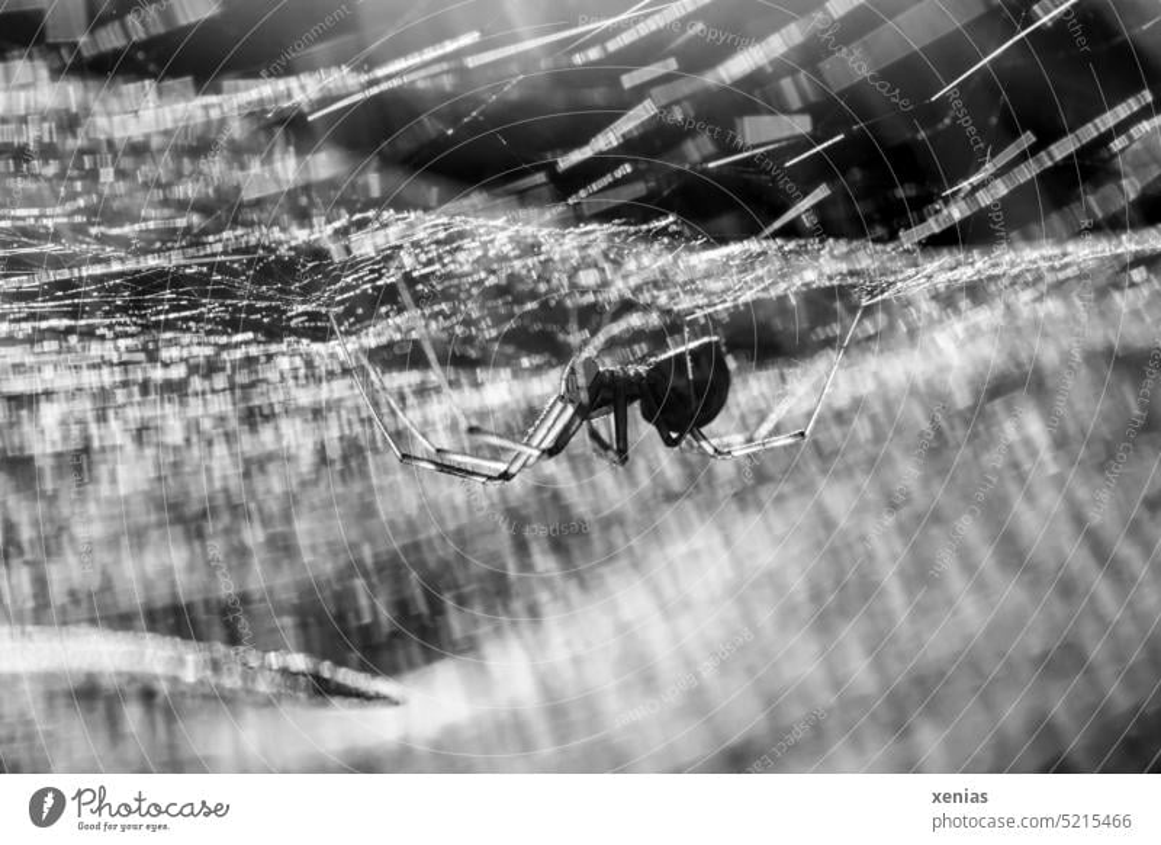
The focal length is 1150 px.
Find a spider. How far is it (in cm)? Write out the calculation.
Pixel: (597, 397)
Edges: (383, 436), (832, 379)
Apparent span = √((832 − 383)² + (436 − 379)²) = 453 px
True span ≈ 1.7 cm
Depth = focal length × true span / apparent span = 1150 × 1.7 / 453 = 4.3 cm
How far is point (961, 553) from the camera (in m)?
0.045
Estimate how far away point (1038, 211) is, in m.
0.044
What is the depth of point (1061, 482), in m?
0.045
